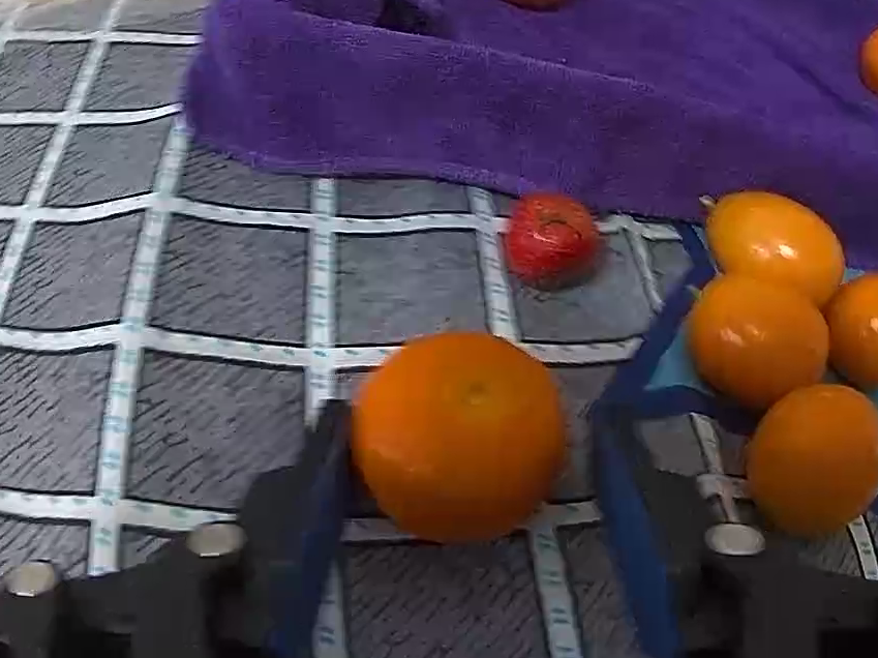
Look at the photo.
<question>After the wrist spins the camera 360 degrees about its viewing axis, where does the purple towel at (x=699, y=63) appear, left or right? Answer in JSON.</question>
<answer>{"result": "right"}</answer>
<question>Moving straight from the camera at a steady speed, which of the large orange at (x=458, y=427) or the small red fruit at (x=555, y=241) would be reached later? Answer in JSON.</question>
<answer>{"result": "the small red fruit"}</answer>
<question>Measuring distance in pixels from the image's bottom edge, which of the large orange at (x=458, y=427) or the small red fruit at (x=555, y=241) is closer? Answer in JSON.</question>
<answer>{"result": "the large orange"}</answer>
